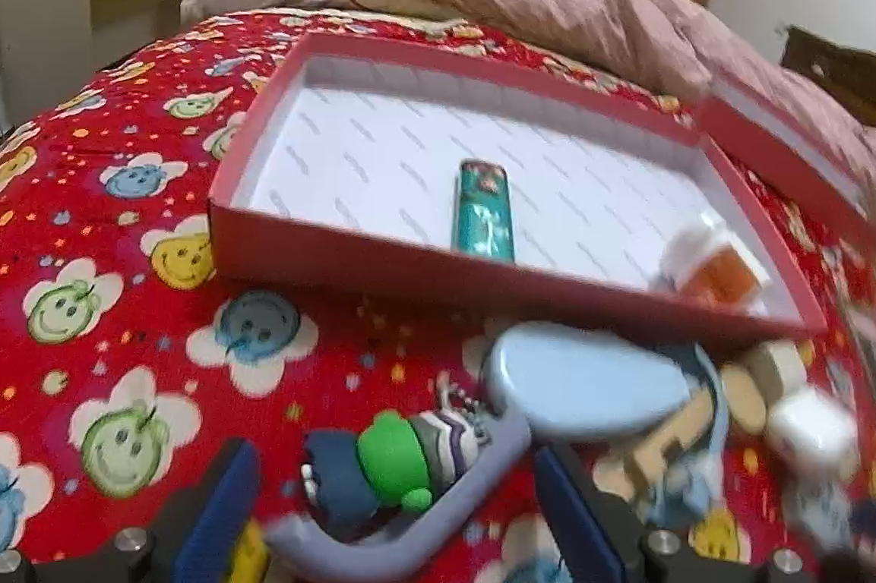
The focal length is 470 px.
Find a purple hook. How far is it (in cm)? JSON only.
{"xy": [382, 556], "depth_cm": 9.6}
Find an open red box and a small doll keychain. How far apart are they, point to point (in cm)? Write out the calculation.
Open red box: pixel (489, 277), depth ≈ 14.1 cm
Small doll keychain: pixel (391, 465), depth ≈ 11.0 cm
Difference in the image plane ≈ 5.7 cm
Depth difference = 14.1 − 11.0 = 3.1 cm
Total distance = √(difference in the image plane² + depth difference²) = √(5.7² + 3.1²) = 6.5 cm
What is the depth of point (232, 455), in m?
0.10
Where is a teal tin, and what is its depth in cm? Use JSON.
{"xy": [485, 216], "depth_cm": 17.9}
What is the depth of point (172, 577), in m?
0.07
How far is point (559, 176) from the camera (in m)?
0.23
